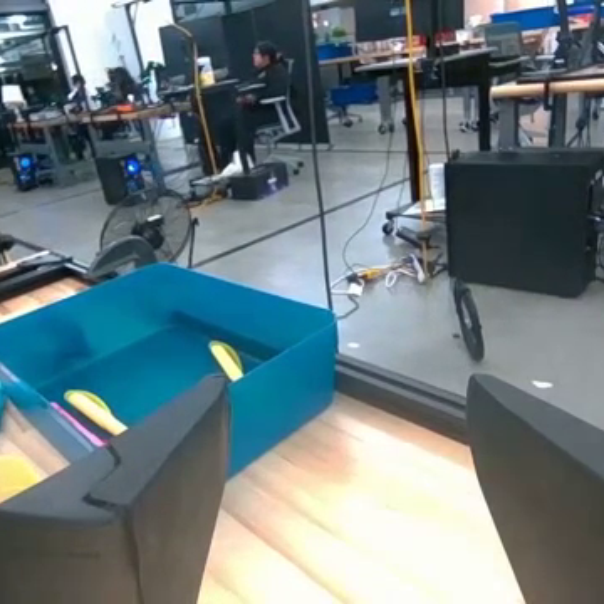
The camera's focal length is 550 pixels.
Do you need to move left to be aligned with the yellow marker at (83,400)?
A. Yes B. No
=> A.
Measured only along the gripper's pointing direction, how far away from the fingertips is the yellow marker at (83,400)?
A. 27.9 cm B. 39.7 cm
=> A.
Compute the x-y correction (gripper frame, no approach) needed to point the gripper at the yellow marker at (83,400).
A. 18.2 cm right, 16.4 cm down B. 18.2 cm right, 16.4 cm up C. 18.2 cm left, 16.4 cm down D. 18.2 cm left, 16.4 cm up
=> C.
